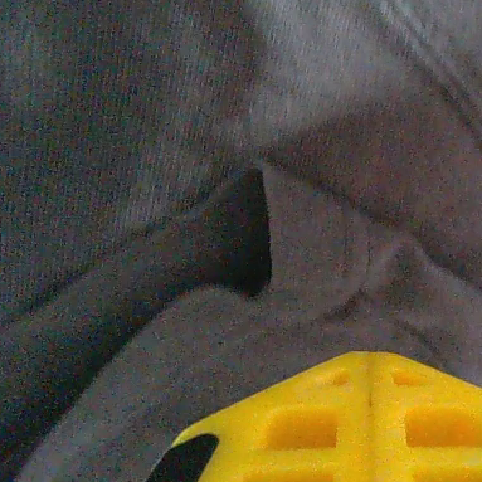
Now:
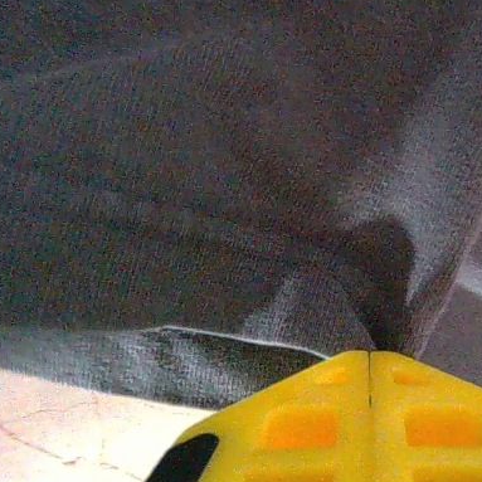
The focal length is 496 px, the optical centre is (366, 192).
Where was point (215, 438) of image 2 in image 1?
on the gripper
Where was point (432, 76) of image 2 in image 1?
hidden
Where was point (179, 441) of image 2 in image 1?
on the gripper
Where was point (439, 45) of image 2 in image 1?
hidden
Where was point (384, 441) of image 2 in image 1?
on the gripper
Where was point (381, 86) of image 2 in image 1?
hidden
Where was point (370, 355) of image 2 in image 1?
on the gripper
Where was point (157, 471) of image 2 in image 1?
on the gripper
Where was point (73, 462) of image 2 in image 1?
out of view
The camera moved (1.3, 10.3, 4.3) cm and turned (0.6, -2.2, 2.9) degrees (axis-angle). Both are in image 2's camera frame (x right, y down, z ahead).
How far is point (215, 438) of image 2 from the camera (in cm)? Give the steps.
In image 1: it moves with the camera, so can't triangulate
Estimated depth ≈ 6.2 cm
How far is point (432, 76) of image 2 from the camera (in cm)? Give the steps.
In image 1: hidden, so can't triangulate
Estimated depth ≈ 10.8 cm
